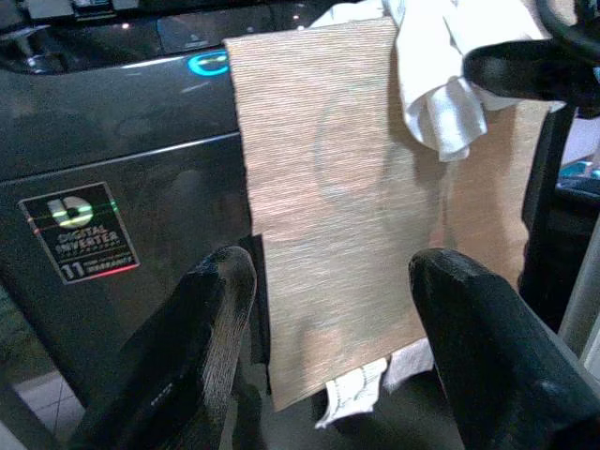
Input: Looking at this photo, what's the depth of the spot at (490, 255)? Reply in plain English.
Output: 0.369 m or so.
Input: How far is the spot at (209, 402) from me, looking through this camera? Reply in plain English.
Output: It's roughly 0.067 m from the lens.
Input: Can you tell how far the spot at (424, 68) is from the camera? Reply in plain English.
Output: Its depth is about 0.243 m.
